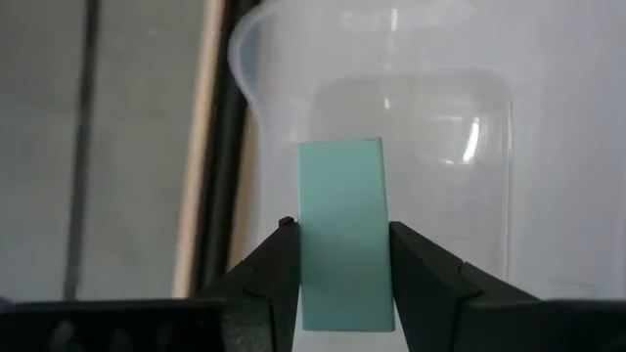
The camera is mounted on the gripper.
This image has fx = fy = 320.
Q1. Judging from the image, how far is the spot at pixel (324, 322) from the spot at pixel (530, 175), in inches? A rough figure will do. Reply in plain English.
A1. The 3D distance between the spot at pixel (324, 322) and the spot at pixel (530, 175) comes to 6 inches.

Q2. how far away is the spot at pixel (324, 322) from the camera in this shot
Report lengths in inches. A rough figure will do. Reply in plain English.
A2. The spot at pixel (324, 322) sits 4 inches from the camera.

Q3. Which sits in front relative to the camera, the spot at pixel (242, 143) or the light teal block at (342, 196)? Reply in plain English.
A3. Between the light teal block at (342, 196) and the spot at pixel (242, 143), the nearer to the camera turns out to be the light teal block at (342, 196).

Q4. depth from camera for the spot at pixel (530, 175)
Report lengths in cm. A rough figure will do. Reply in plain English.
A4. The range from the camera to the spot at pixel (530, 175) is 18 centimeters.

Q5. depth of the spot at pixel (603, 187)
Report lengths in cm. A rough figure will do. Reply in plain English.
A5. The distance between the lens and the spot at pixel (603, 187) is 17 centimeters.

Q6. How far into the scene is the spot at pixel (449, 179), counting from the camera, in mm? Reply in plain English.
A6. Along the camera's viewing axis, the spot at pixel (449, 179) is 188 millimeters out.

